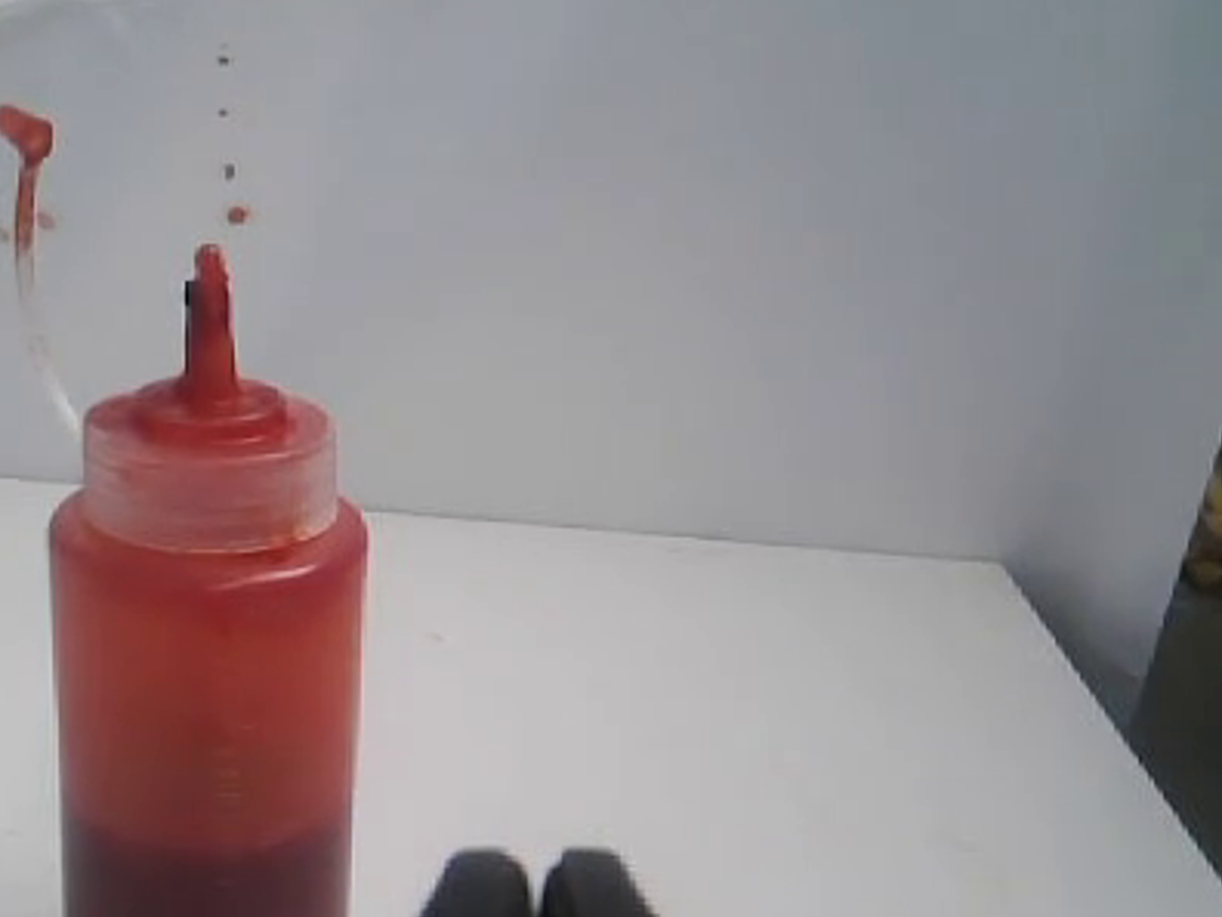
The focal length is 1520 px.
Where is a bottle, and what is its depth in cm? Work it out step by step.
Pixel: (208, 544)
Edge pixels: (57, 686), (356, 686)
Size in the image = 356 - 57 = 299 px
True size ≈ 6.6 cm
Distance from the camera = focal length × true size / size in the image = 1520 × 6.6 / 299 = 33.6 cm
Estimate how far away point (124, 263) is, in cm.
69.0
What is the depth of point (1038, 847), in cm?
52.4
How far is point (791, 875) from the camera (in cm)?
49.6
